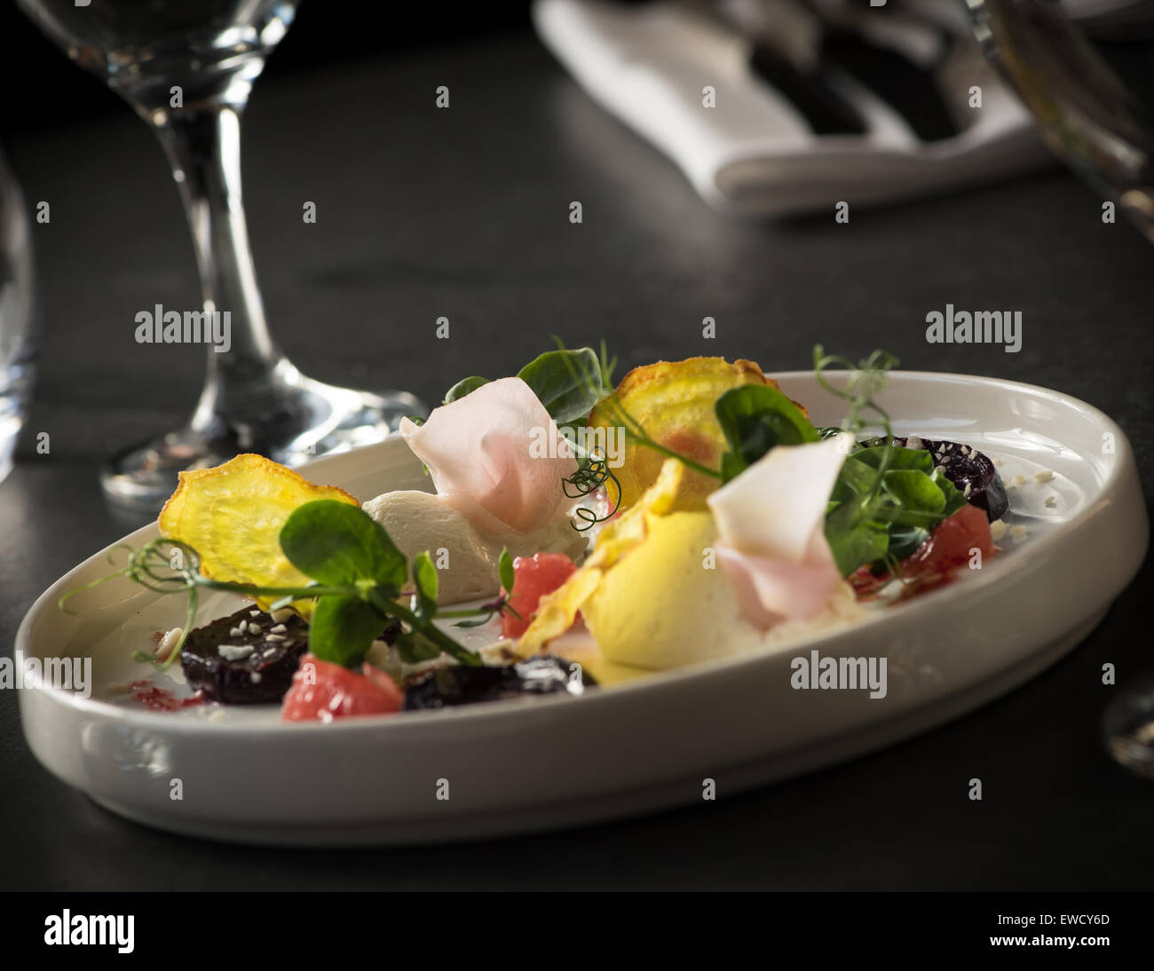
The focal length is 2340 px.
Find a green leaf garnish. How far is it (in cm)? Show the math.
Location: (342, 546)
Edge pixels: (285, 523), (407, 571)
Apparent size = √((407 − 285)² + (571 − 523)²) = 131 px
Physical size ≈ 2.2 cm
Distance from the camera = focal length × physical size / apparent size = 2340 × 2.2 / 131 = 39.3 cm
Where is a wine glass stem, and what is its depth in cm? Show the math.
Location: (222, 259)
Edge pixels: (196, 107), (249, 412)
Apparent size = √((249 − 196)² + (412 − 107)²) = 310 px
Physical size ≈ 7.8 cm
Distance from the camera = focal length × physical size / apparent size = 2340 × 7.8 / 310 = 58.9 cm
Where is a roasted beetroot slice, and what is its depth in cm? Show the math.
Location: (493, 684)
Edge pixels: (405, 693), (589, 674)
Apparent size = √((589 − 405)² + (693 − 674)²) = 185 px
Physical size ≈ 2.9 cm
Distance from the camera = focal length × physical size / apparent size = 2340 × 2.9 / 185 = 36.7 cm
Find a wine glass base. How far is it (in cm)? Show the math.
Location: (260, 434)
Edge pixels: (100, 480), (419, 399)
Apparent size = √((419 − 100)² + (480 − 399)²) = 329 px
Physical size ≈ 8.4 cm
Distance from the camera = focal length × physical size / apparent size = 2340 × 8.4 / 329 = 59.7 cm
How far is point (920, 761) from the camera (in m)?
0.37
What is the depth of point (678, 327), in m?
0.67
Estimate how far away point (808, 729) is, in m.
0.35
